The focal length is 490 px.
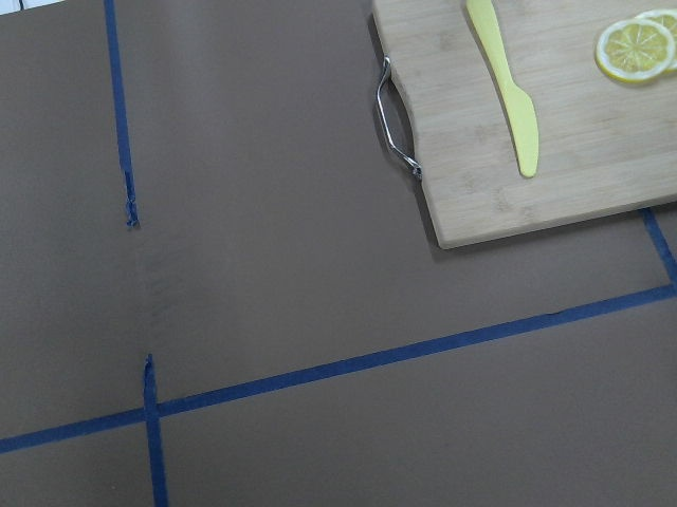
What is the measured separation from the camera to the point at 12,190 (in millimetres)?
415

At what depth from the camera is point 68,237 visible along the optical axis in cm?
40.0

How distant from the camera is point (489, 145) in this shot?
15.33 inches

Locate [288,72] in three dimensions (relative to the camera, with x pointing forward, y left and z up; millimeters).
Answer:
(437, 45, 164)

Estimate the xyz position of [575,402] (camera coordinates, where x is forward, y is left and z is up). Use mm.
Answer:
(347, -167, -104)

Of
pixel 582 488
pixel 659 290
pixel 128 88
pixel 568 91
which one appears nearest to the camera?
pixel 582 488

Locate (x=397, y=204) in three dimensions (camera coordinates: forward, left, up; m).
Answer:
(0.396, -0.047, 0.042)

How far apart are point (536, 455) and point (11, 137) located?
19.57 inches

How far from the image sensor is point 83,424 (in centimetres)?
35.8

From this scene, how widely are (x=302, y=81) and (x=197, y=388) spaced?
271 mm

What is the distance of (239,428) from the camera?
1.156 ft

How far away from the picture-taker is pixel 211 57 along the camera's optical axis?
1.462 feet

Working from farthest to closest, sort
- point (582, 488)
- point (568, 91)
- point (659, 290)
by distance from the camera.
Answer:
point (568, 91)
point (659, 290)
point (582, 488)

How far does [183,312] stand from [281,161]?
146 millimetres

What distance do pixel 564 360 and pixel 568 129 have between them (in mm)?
180

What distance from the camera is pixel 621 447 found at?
337mm

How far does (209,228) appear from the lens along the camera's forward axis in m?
0.40

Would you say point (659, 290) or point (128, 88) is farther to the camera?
point (128, 88)

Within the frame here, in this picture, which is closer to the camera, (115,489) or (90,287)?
(115,489)

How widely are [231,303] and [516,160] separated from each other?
0.816ft

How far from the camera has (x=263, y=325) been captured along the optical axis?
14.67 inches

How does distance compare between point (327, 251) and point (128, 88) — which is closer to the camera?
point (327, 251)

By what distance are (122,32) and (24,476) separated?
384 mm
